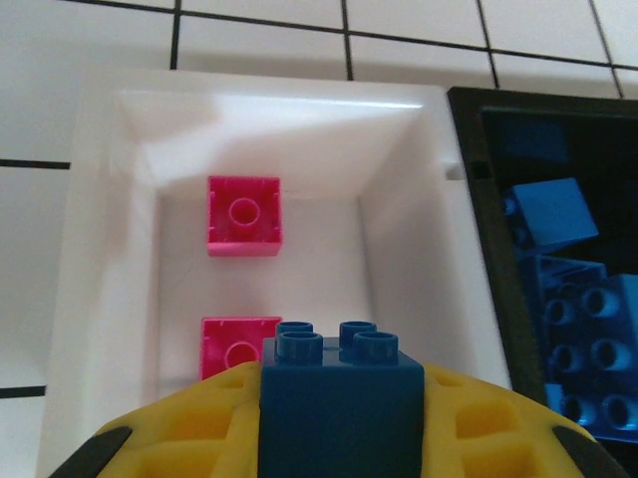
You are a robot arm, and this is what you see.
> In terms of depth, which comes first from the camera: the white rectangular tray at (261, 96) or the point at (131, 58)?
white rectangular tray at (261, 96)
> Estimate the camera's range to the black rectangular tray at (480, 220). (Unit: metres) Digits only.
0.128
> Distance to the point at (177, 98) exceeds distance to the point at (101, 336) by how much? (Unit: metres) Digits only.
0.021
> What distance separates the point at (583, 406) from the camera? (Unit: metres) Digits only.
0.161
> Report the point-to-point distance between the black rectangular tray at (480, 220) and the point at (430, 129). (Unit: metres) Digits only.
0.036
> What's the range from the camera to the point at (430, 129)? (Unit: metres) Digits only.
0.137
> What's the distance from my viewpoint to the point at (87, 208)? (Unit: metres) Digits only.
0.108
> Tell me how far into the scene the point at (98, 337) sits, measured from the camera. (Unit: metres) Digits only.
0.101
